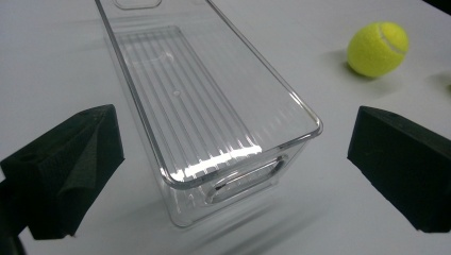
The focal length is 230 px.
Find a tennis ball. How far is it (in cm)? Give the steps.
Location: (378, 47)
Opposite edges: (359, 30), (396, 67)
Span in pixels = √((396 − 359)² + (67 − 30)²) = 52 px
Actual span ≈ 6.4 cm
Depth = focal length × actual span / span in pixels = 230 × 6.4 / 52 = 28.3 cm
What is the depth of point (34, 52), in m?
0.25
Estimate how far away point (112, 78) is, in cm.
24.0
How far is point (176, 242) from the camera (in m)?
0.15
